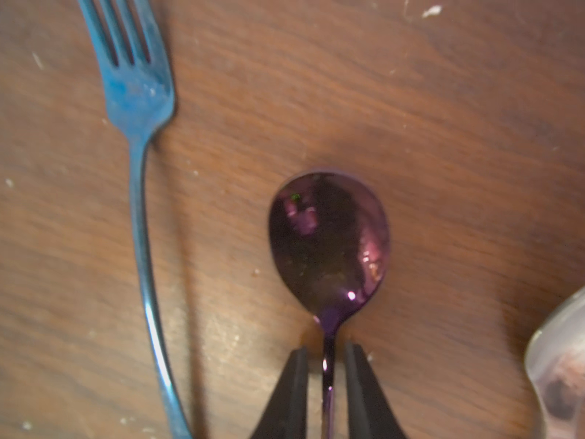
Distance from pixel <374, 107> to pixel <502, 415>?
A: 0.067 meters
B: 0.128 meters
B: 0.128 meters
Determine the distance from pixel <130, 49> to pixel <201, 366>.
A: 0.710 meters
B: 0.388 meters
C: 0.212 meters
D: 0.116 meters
D: 0.116 meters
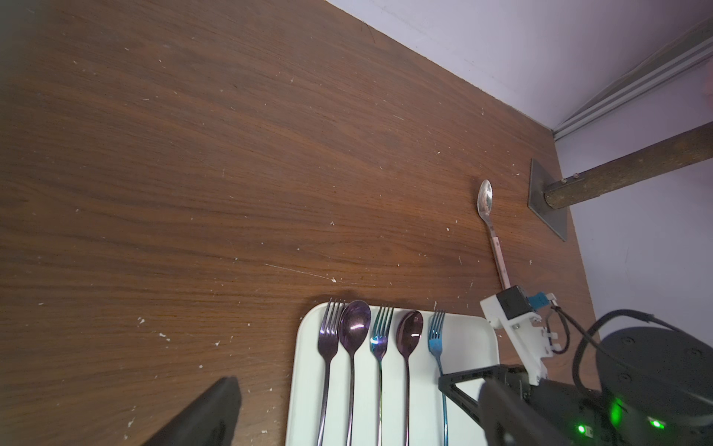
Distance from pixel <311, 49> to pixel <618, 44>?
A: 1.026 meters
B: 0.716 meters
B: 0.716 meters
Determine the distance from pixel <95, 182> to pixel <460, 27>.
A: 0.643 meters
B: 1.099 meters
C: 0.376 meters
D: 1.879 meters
A: 0.643 meters
